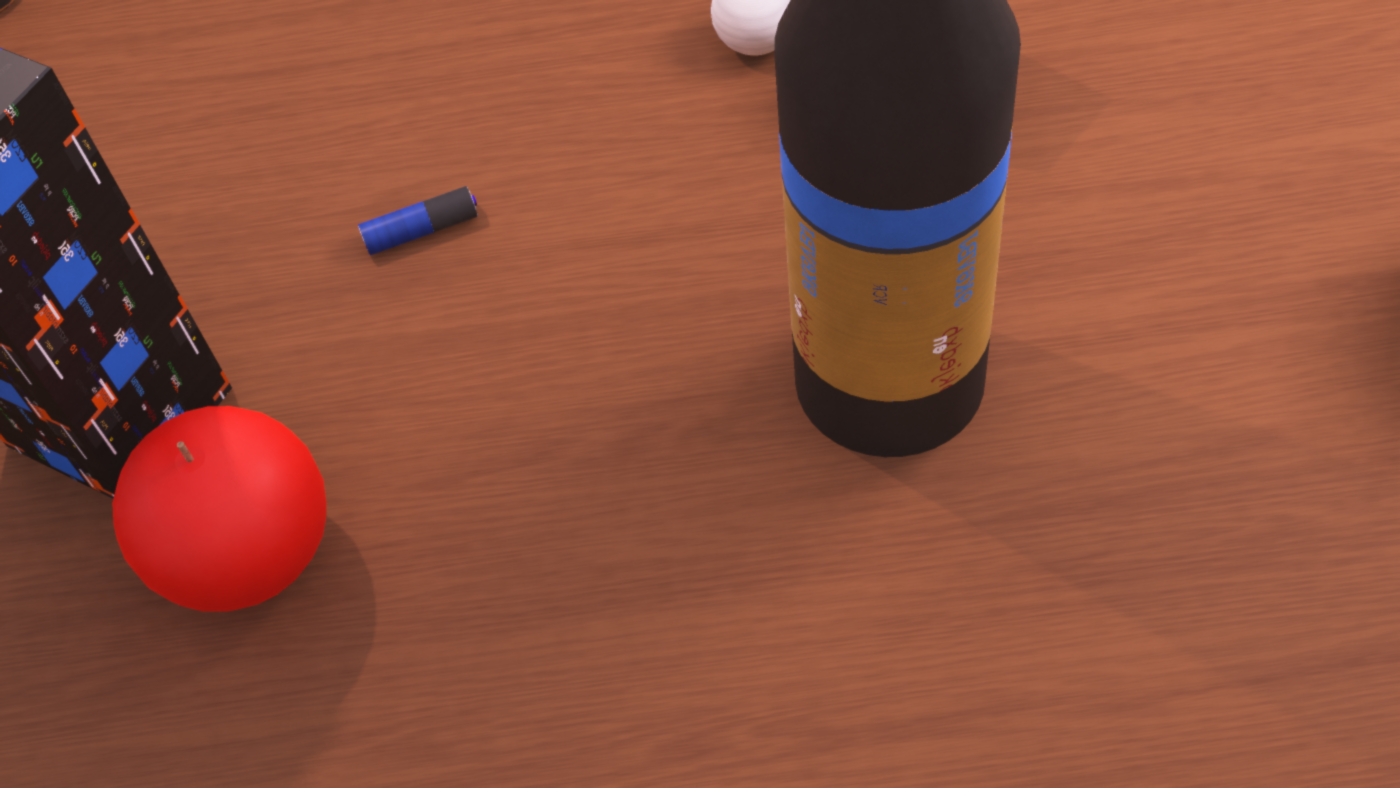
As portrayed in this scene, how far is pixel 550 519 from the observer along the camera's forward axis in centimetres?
65.5

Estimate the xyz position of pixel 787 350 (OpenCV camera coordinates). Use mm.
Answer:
(36, -18, 690)

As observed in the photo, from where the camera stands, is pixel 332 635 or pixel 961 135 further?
pixel 332 635

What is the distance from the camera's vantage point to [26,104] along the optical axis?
54.2 cm

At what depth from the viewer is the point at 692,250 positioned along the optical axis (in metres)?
0.723

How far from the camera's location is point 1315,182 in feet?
2.346

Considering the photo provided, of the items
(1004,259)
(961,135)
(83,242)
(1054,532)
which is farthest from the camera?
(1004,259)

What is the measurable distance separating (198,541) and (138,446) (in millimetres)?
50

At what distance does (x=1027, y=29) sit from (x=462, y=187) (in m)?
0.269

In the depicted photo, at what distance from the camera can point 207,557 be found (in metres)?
0.594

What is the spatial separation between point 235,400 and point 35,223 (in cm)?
15.0

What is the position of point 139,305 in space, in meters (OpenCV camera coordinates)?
(-0.208, -0.033, 0.629)

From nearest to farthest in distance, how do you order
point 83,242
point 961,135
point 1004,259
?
point 961,135, point 83,242, point 1004,259

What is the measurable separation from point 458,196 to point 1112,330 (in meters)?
0.282

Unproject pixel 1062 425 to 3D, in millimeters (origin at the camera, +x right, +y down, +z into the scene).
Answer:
(141, 12, 660)

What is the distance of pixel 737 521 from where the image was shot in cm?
64.8

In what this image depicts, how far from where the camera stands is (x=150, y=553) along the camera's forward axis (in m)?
0.597

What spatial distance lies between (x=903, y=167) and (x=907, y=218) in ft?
0.080

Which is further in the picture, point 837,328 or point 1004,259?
point 1004,259

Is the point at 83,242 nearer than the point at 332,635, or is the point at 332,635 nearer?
the point at 83,242

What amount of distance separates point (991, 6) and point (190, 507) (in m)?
0.320

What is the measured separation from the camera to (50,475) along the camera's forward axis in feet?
2.250

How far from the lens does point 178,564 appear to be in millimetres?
596
